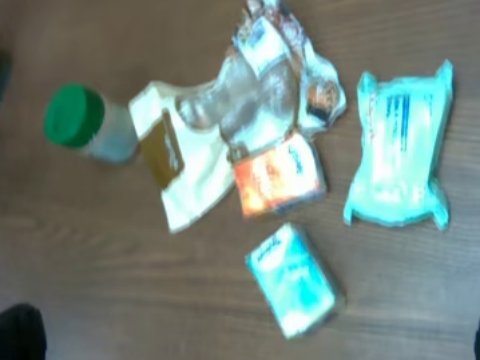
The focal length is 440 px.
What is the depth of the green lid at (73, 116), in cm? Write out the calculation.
Real span ≈ 6.2 cm
Opposite edges: (60, 144), (88, 89)
Apparent span = √((88 − 60)² + (144 − 89)²) = 62 px
Distance from the camera = focal length × real span / apparent span = 440 × 6.2 / 62 = 44.0 cm
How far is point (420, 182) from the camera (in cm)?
31.3
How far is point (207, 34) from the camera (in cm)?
49.4
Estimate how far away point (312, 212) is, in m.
0.38
